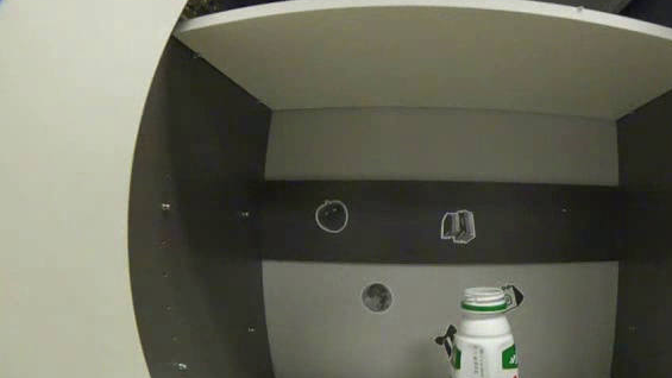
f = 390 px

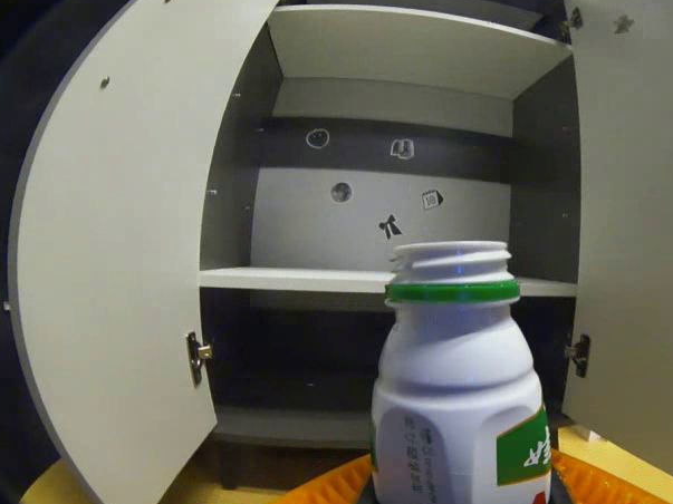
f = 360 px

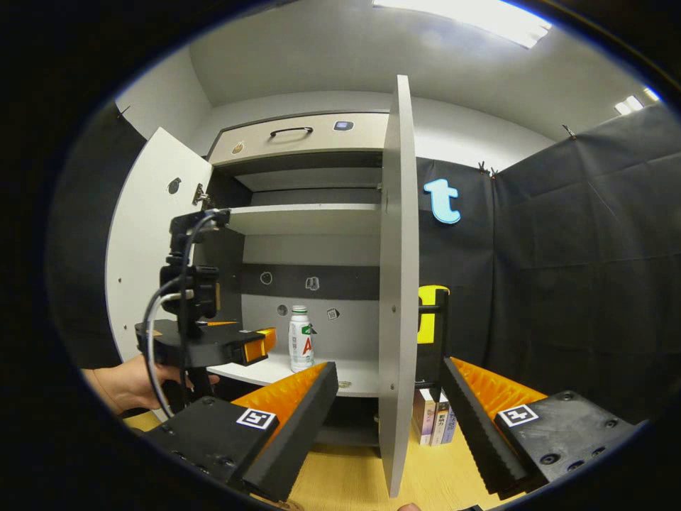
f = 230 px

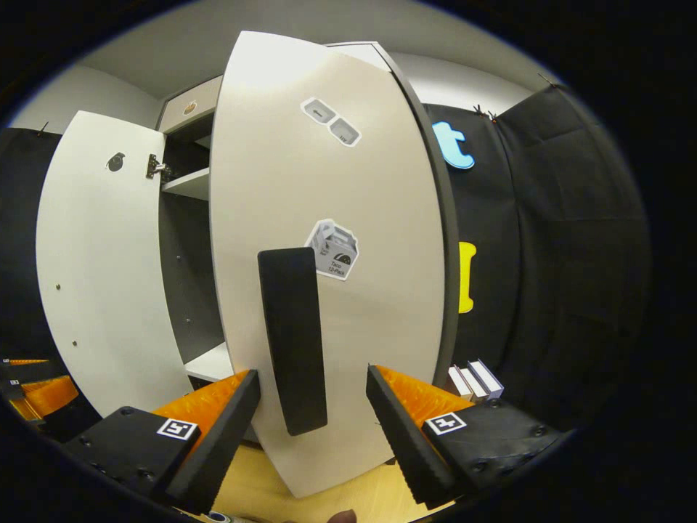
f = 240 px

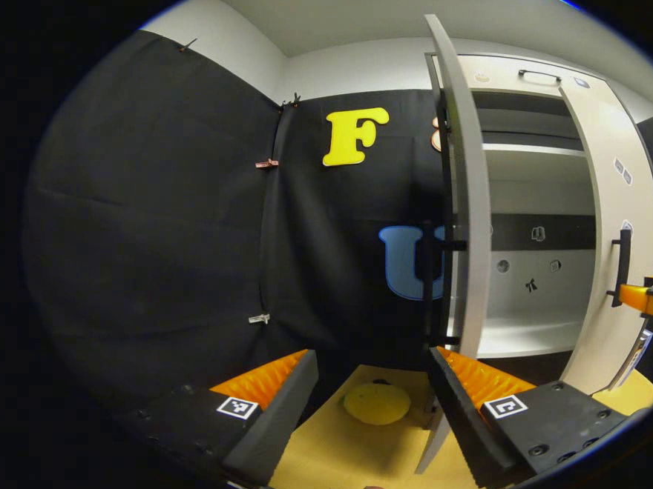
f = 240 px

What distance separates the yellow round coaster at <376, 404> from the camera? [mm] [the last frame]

534 millimetres

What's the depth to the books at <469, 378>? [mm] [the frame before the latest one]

610 millimetres

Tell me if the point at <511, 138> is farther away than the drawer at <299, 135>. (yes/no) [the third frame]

Yes

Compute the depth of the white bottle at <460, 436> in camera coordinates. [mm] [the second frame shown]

71 millimetres

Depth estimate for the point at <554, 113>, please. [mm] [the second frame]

480 millimetres

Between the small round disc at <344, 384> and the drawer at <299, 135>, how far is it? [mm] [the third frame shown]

607 millimetres

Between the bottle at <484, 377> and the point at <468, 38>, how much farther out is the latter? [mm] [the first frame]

43 millimetres

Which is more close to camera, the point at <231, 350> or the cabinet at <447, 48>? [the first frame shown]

The cabinet at <447, 48>

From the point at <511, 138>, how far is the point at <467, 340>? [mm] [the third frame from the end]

1422 millimetres

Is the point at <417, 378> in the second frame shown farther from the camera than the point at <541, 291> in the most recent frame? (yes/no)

No

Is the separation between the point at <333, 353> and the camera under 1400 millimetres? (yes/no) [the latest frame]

Yes

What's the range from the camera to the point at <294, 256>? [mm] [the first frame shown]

504 millimetres

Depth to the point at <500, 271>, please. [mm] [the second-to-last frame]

638 millimetres

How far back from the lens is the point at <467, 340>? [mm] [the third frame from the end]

672 millimetres

